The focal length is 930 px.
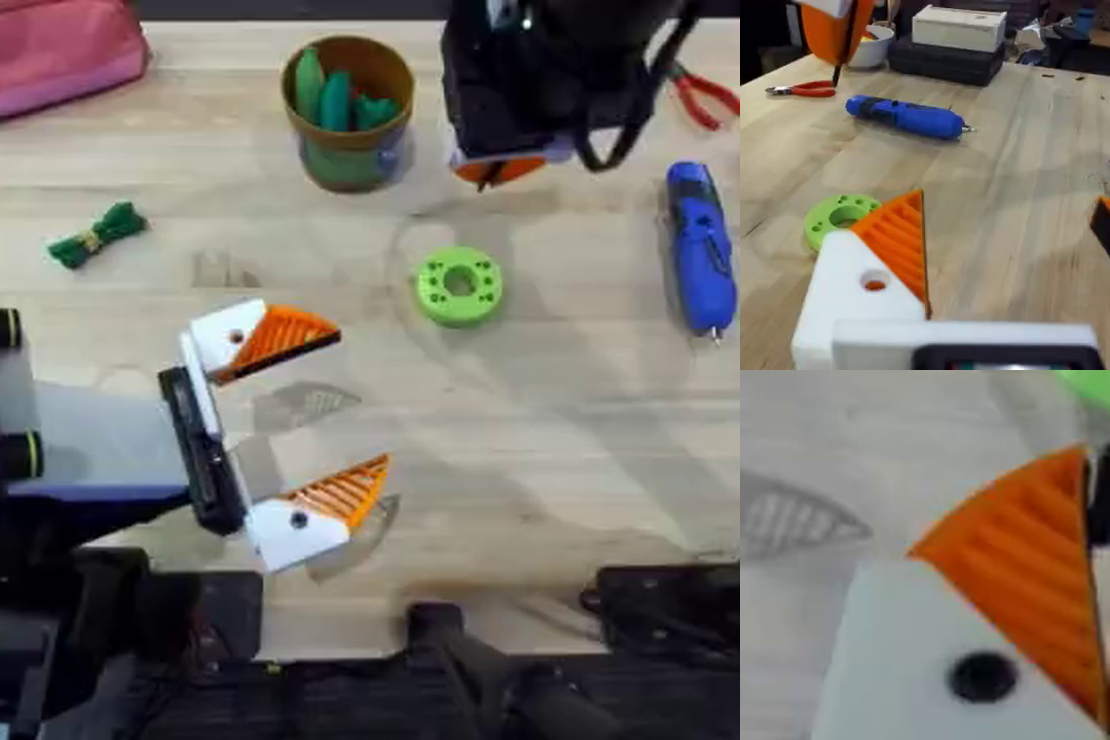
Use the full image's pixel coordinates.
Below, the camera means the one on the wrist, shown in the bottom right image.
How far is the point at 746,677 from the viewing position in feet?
1.55

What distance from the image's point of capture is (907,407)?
401mm

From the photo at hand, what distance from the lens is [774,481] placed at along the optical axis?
427mm

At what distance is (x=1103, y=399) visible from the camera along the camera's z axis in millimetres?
362

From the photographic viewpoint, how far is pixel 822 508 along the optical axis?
1.405 feet

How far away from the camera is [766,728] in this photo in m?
0.48

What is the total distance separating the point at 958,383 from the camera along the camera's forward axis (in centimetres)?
39.2
